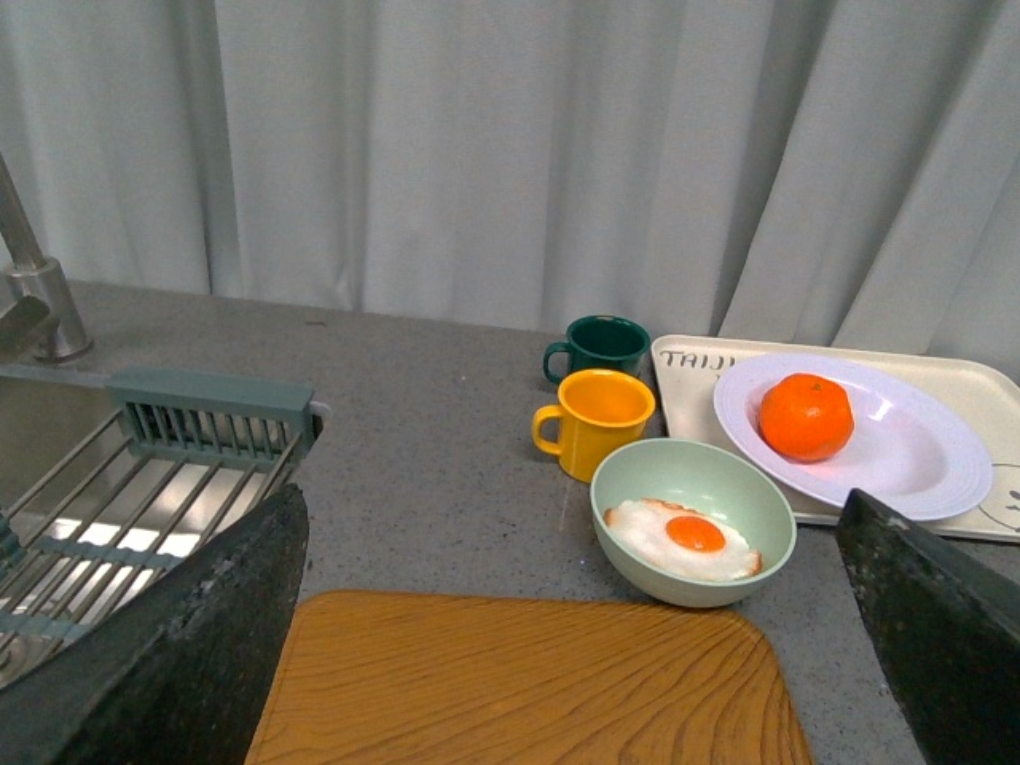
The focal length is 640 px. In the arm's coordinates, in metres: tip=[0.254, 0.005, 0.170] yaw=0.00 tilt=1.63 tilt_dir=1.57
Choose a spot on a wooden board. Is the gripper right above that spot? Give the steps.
Wooden board: at (388, 676)
Where the gripper would land: below the image
Error right in the image ≈ -0.070 m
Error up in the image ≈ 0.161 m
Image right, in the arm's axes = (cos(yaw), sin(yaw)) = (cos(0.00), sin(0.00)) = (1.000, 0.000)
Image up, in the arm's axes = (-sin(yaw), cos(yaw)) = (0.000, 1.000)
Move = error right · image right + error up · image up = -0.070 · (1.000, 0.000) + 0.161 · (0.000, 1.000) = (-0.070, 0.161) m
Target = tip + move = (0.254, 0.005) + (-0.070, 0.161) = (0.184, 0.166) m
Length of the move = √((-0.070)² + 0.161²) = 0.176 m
Lined up (within 0.02 m)? 0.176 ≥ 0.02, so no
